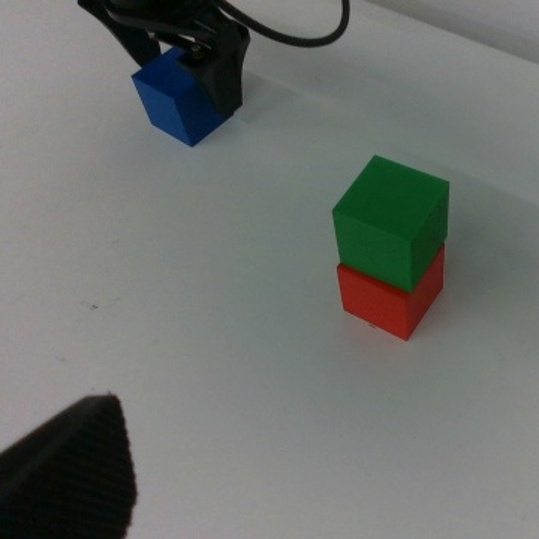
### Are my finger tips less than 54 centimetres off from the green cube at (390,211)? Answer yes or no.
yes

